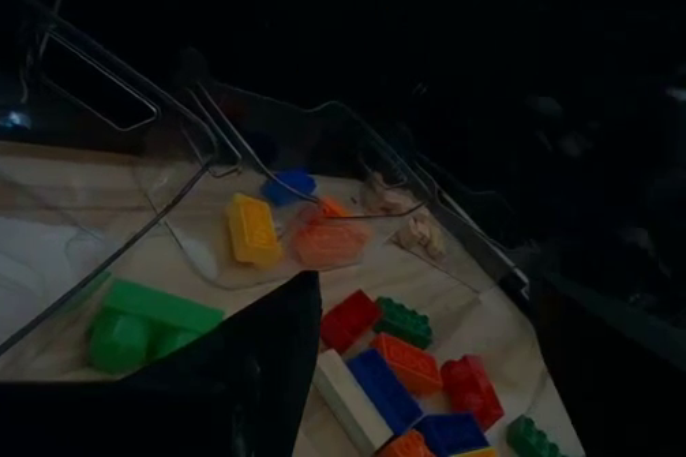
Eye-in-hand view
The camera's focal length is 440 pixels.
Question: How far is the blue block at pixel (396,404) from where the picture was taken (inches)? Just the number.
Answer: 13.2

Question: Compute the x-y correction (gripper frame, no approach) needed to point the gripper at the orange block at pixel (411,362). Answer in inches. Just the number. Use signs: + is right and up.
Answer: 0.3, -7.8

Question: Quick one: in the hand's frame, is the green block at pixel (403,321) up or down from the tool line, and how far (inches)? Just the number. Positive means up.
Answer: -7.4

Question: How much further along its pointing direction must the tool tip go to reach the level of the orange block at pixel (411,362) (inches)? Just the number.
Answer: 8.8

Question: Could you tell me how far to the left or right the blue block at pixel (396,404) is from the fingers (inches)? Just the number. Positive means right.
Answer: -0.2

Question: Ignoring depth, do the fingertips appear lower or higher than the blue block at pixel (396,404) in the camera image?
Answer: higher

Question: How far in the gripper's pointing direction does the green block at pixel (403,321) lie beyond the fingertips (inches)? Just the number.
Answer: 10.7

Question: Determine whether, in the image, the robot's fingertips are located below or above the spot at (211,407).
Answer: above

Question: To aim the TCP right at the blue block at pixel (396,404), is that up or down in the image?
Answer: down

